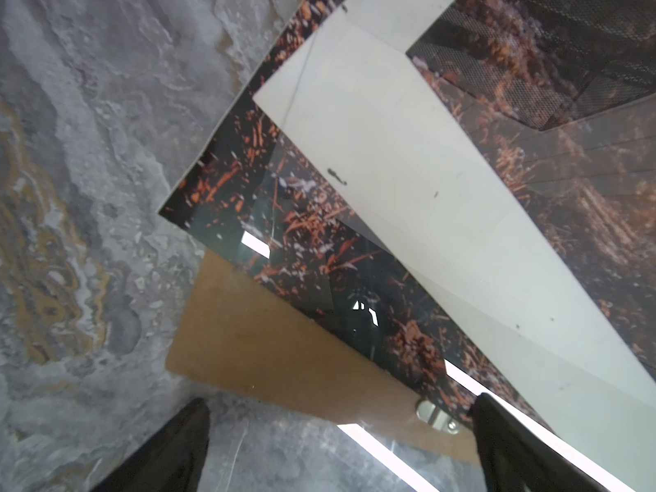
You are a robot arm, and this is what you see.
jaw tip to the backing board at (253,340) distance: 3.8 centimetres
